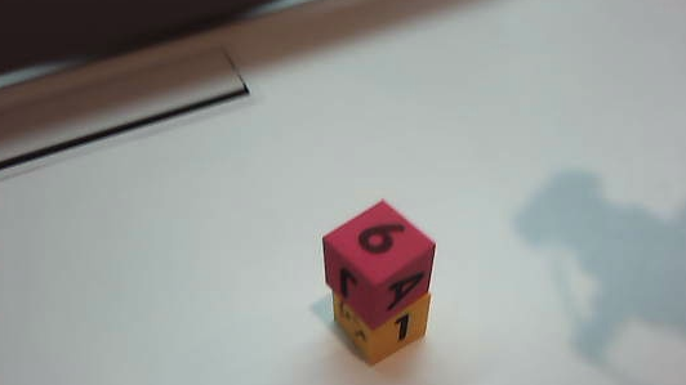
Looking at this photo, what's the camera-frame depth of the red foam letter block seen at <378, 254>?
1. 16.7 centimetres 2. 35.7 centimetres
2
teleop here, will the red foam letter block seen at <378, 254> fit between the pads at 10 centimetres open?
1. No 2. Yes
2
